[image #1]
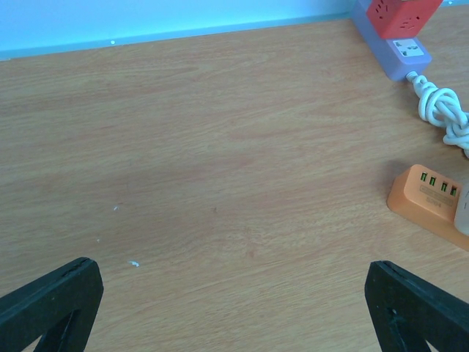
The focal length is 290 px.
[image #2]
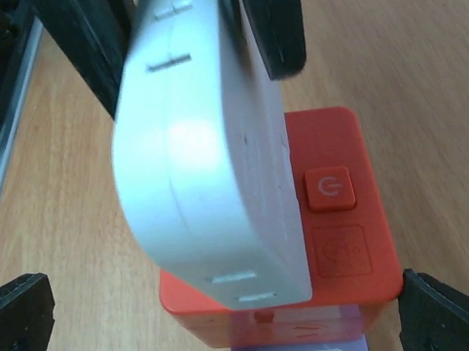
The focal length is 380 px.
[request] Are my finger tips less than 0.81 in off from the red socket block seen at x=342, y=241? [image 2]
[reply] no
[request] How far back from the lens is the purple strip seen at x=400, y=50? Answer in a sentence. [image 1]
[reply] Its depth is about 15.6 in.
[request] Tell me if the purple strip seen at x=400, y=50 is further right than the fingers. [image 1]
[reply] yes
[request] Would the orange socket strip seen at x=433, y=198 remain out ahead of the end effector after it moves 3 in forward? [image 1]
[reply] yes
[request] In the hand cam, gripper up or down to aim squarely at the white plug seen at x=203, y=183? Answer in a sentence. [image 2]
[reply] Nudge it up.
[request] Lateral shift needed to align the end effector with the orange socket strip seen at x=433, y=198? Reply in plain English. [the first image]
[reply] 7.8 in to the right to line up with the orange socket strip seen at x=433, y=198.
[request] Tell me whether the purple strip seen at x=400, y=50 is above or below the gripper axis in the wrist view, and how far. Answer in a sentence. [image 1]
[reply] Move 2.1 in up.
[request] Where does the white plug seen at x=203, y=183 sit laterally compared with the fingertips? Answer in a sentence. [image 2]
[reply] It comes to 0.1 in to the left.
